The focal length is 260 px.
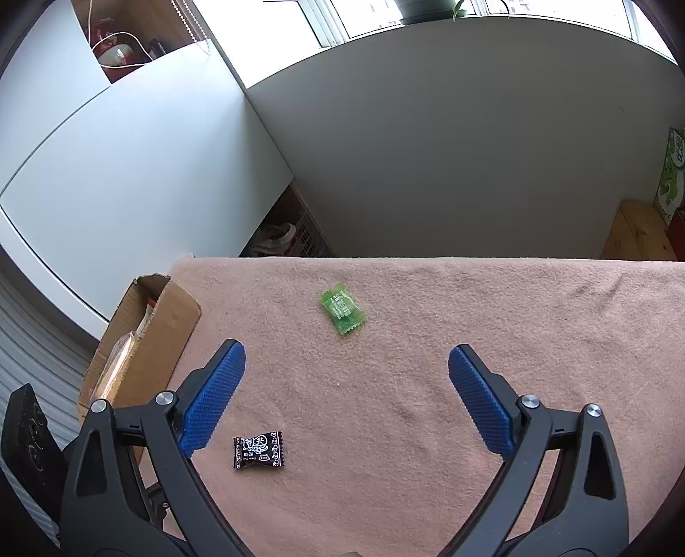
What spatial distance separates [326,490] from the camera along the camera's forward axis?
133 mm

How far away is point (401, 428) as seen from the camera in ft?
0.481

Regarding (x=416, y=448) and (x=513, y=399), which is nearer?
(x=513, y=399)

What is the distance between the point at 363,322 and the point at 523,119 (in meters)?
0.548

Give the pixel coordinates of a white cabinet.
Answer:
(128, 150)

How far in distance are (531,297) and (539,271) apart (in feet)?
0.086

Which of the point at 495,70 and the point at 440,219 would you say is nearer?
the point at 495,70

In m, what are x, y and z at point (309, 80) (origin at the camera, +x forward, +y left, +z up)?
(0.503, 0.082, 0.450)

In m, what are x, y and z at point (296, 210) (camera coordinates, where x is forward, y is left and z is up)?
(0.863, 0.158, 0.204)

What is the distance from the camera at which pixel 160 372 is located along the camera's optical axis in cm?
23.9

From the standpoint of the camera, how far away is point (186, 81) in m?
0.409

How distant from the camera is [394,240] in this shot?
84.2 centimetres

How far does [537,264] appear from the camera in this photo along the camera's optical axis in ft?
0.571

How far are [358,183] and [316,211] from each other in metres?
0.209

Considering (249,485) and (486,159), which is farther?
(486,159)

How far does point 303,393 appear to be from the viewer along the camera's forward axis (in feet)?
0.621

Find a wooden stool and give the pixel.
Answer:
(638,231)

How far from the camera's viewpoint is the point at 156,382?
233 mm

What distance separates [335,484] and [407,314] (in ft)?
0.456
